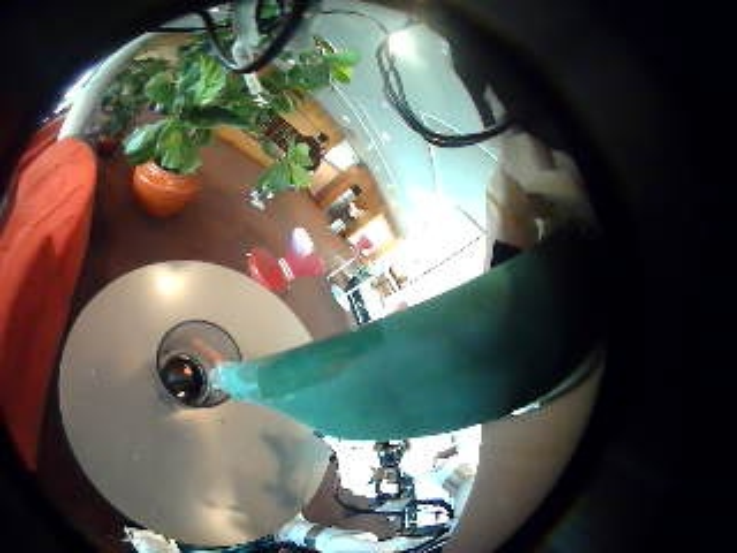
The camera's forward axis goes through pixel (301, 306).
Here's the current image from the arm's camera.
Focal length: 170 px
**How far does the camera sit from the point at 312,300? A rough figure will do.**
2.6 meters or so.

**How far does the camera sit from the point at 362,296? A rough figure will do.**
3.7 meters or so.

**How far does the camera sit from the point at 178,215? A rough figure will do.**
1.5 meters or so.

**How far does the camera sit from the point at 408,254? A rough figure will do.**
4.1 meters or so.

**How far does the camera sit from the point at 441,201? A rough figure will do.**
2.8 meters or so.

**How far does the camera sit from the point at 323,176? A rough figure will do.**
5.9 meters or so.

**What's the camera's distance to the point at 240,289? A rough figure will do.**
0.6 meters from the camera.

